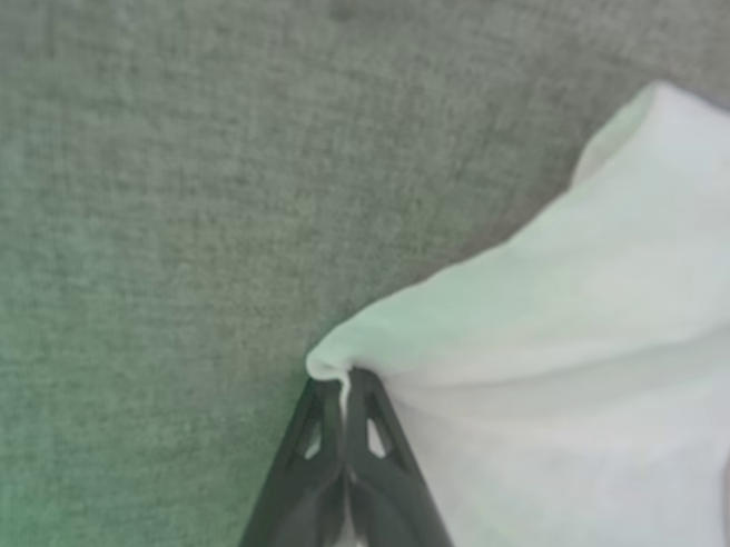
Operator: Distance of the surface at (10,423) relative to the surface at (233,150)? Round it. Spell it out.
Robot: Five centimetres.
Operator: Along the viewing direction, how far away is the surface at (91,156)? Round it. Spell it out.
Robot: Six centimetres.
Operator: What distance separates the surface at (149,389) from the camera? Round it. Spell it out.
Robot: Seven centimetres.
